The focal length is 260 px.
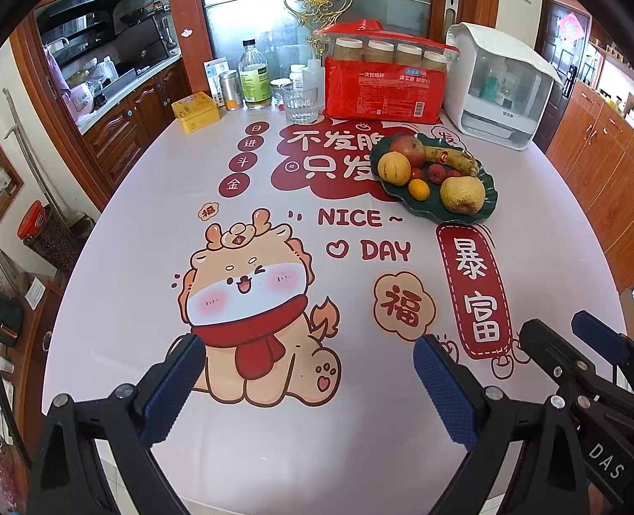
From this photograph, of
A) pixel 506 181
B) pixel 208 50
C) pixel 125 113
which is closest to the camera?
pixel 506 181

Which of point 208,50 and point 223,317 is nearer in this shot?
point 223,317

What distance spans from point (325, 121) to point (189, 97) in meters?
0.42

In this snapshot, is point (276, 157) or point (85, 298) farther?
point (276, 157)

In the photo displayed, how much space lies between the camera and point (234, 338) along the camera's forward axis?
279mm

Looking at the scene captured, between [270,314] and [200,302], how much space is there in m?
0.09

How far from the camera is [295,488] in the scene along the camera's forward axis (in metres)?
0.19

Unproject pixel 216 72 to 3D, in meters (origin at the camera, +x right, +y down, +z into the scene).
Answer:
(-0.268, -0.513, 0.548)

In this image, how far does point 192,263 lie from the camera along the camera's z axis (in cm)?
33.5

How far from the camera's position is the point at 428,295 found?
0.30 metres

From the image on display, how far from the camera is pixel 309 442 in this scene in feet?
0.71

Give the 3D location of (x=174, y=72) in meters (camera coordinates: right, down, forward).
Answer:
(-1.079, -1.455, 1.421)

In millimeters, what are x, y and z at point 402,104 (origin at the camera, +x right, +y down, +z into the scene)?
(197, -347, 499)

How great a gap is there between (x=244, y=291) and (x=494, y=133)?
2.269ft

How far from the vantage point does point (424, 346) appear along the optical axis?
10.2cm

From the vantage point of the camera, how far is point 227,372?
257 mm

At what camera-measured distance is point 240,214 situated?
0.38 m

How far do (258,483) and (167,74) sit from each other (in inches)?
87.70

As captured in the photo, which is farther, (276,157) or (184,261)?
(276,157)

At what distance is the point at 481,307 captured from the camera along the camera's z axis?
0.960ft

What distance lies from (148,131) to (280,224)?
162.2 cm

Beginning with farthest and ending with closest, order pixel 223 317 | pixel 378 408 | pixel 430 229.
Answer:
1. pixel 430 229
2. pixel 223 317
3. pixel 378 408

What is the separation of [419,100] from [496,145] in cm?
24.7
